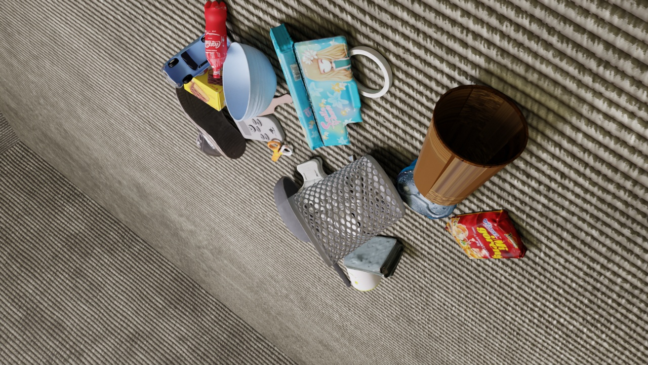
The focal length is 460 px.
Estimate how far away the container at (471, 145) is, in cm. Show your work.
Endpoints: (414, 184), (516, 104)
Real span ≈ 19.6 cm
Span in pixels = sqrt((516 - 414)^2 + (184 - 104)^2) = 130 px
Distance from the camera = focal length * real span / span in pixels = 460 * 19.6 / 130 = 69.4 cm
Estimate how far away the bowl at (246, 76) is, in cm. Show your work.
Endpoints: (244, 43), (244, 120)
Real span ≈ 15.2 cm
Span in pixels = 120 - 43 = 77 px
Distance from the camera = focal length * real span / span in pixels = 460 * 15.2 / 77 = 90.8 cm
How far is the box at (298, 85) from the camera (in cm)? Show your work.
Endpoints: (281, 24), (325, 144)
Real span ≈ 23.2 cm
Span in pixels = sqrt((325 - 281)^2 + (144 - 24)^2) = 128 px
Distance from the camera = focal length * real span / span in pixels = 460 * 23.2 / 128 = 83.4 cm
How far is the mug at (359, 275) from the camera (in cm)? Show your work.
Endpoints: (344, 258), (375, 287)
Real span ≈ 11.2 cm
Span in pixels = sqrt((375 - 344)^2 + (287 - 258)^2) = 42 px
Distance from the camera = focal length * real span / span in pixels = 460 * 11.2 / 42 = 122.7 cm
